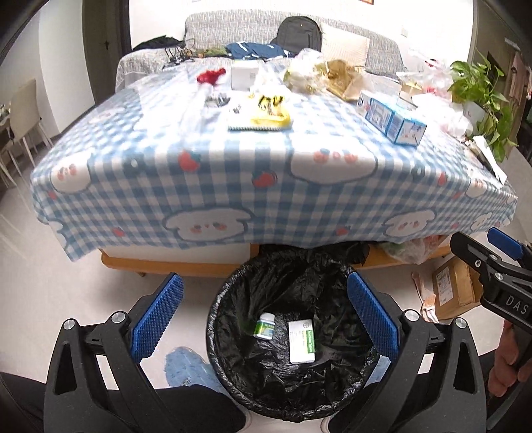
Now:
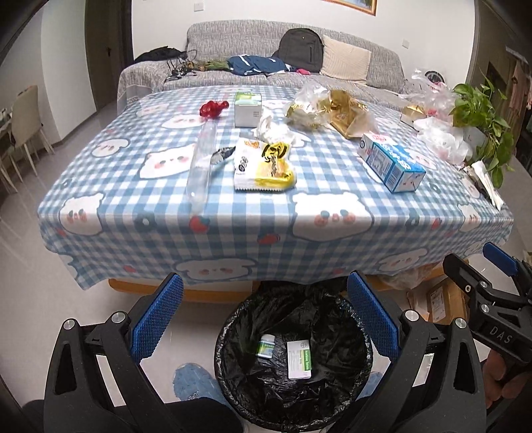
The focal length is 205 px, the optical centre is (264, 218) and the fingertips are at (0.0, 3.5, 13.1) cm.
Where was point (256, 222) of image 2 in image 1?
[250, 157]
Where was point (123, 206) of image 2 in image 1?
[113, 152]
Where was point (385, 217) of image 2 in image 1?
[389, 161]
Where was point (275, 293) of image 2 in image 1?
[274, 258]
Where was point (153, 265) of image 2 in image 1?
[142, 223]
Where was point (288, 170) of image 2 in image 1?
[284, 112]
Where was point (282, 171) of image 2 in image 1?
[278, 113]
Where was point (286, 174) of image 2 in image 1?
[282, 114]
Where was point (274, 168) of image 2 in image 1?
[270, 111]
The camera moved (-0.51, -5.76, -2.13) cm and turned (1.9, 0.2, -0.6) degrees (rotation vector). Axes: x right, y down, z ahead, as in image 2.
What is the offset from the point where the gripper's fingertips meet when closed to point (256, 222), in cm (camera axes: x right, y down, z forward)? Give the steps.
In image 1: (250, 157)
Lens distortion: small
Corrected for the turn = (250, 157) rotated by (-1.9, -0.2, 0.6) degrees = (250, 164)
Shift in y = 164 − 222 = -58 px
Pixels from centre = 164 − 218 = -54 px
Depth = (focal length × move down − pixels from centre × move ahead) ÷ shift = (205 × (-5.76) − (-54) × (-2.13)) ÷ (-58) = (-1180.8 − 115.02) ÷ (-58) = -1295.82 ÷ (-58) = 22.3 cm
Right of the camera = (x − centre x) × depth ÷ focal length = (256 − 264) × 22.3 ÷ 205 = -0.9 cm
Down from the camera = (y − centre y) × depth ÷ focal length = (222 − 218) × 22.3 ÷ 205 = 0.4 cm
From the fingertips = (right, down, depth) − fingertips = (-0.9, 0.4, 22.3) − (0.0, 3.5, 13.1) = (-0.9, -3.1, 9.2) cm
Between the fingers? no
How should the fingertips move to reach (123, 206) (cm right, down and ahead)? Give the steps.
In image 1: (113, 152)
Lens distortion: too large to triangulate
Depth ≈ 20.7 cm
Right of the camera ≈ -17.1 cm
Down from the camera ≈ -1.5 cm
From the fingertips = (right, down, depth) − fingertips = (-17.1, -1.5, 20.7) − (0.0, 3.5, 13.1) = (-17.1, -5.0, 7.6) cm
Between the fingers? no
